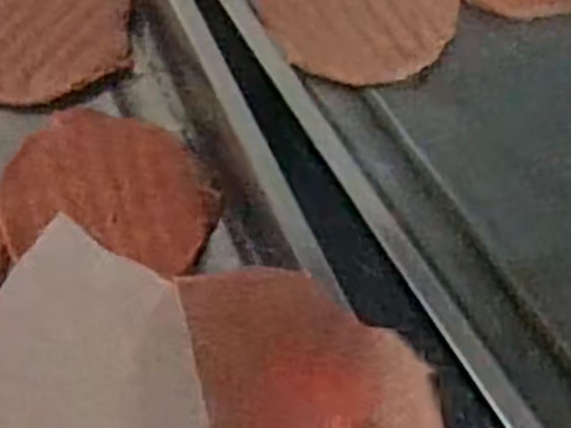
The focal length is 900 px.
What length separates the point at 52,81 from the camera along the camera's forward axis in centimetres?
50.4

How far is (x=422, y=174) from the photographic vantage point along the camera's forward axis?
49.2cm

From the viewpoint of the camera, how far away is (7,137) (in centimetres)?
48.8

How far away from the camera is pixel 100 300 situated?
26.3 cm

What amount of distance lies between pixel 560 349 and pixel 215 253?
17.3cm

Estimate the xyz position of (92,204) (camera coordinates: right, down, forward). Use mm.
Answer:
(-101, -5, 464)

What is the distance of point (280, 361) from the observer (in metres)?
0.286

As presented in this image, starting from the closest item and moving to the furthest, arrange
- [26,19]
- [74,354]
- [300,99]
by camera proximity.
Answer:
[74,354] → [300,99] → [26,19]

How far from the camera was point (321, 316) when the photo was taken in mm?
299

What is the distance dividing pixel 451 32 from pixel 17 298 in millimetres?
351

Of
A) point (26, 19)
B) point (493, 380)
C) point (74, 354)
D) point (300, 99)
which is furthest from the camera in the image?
point (26, 19)

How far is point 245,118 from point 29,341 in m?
0.231

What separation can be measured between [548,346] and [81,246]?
27.2cm

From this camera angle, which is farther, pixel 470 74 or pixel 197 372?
pixel 470 74

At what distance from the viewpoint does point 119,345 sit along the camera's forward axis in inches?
10.27

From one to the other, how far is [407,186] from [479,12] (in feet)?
0.412

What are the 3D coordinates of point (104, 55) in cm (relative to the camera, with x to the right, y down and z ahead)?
(-10.5, -9.3, 51.4)

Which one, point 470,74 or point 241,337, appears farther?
point 470,74

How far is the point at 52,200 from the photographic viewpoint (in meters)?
0.467

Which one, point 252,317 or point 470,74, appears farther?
point 470,74

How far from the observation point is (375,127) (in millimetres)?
508

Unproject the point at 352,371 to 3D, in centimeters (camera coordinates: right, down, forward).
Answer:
(2.0, 4.9, 29.5)

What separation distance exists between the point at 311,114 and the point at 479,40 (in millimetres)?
131
